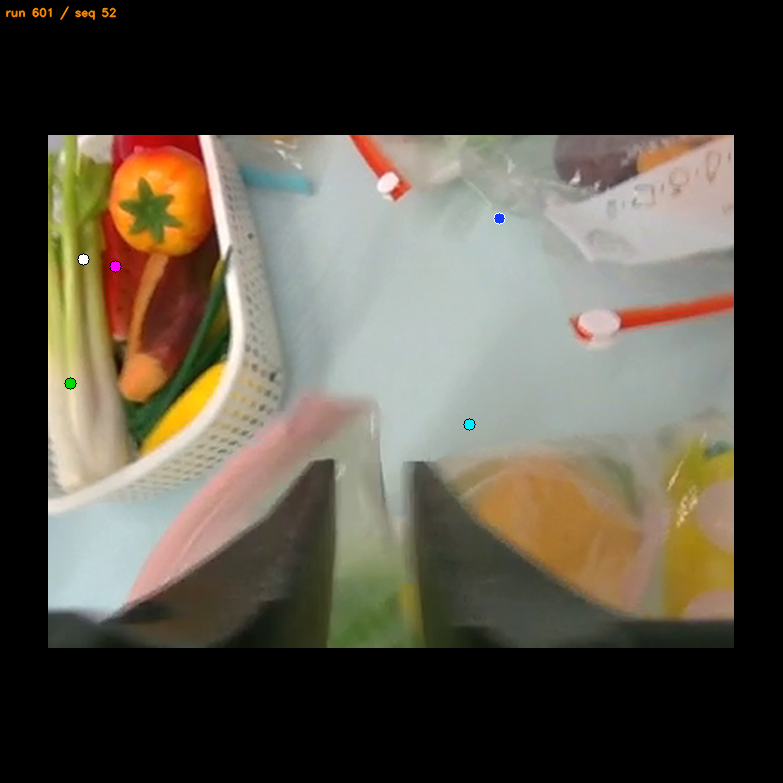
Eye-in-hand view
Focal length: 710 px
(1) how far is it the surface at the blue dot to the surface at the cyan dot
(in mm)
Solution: 166mm
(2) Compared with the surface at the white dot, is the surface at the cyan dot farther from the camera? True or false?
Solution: false
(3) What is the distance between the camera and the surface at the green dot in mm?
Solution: 538mm
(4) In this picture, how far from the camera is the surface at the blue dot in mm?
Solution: 539mm
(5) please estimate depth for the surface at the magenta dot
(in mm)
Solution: 611mm
